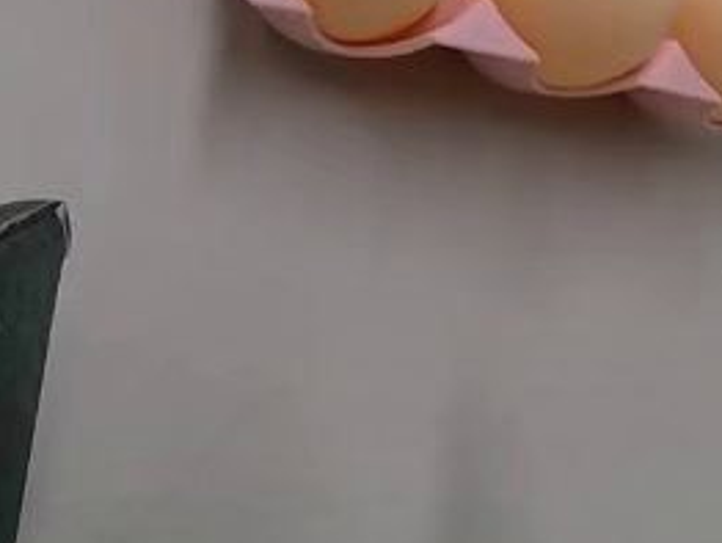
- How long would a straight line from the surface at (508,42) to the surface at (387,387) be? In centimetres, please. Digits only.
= 6.5
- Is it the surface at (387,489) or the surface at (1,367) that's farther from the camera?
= surface at (387,489)
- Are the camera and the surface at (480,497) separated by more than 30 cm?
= No
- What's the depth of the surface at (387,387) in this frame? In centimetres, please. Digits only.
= 17.9
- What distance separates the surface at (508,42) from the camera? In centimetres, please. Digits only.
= 19.2
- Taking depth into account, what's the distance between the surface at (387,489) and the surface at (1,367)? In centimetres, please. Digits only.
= 9.6
